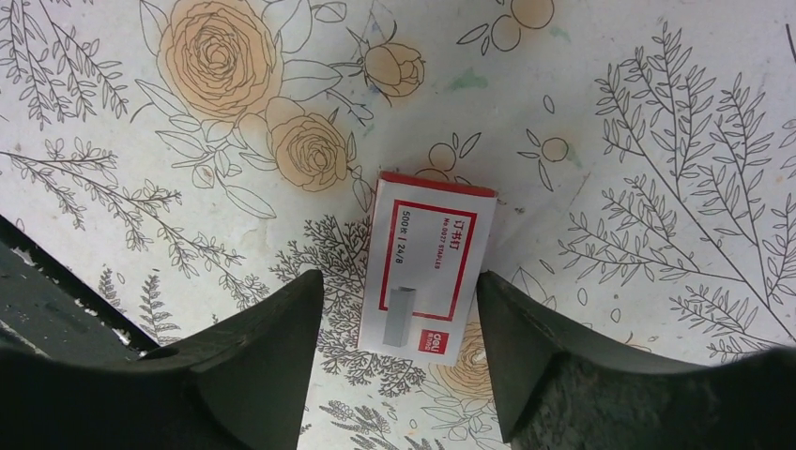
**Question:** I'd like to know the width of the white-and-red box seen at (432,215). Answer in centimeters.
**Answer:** about 3.8 cm

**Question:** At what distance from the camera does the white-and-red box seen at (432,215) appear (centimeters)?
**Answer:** about 13.3 cm

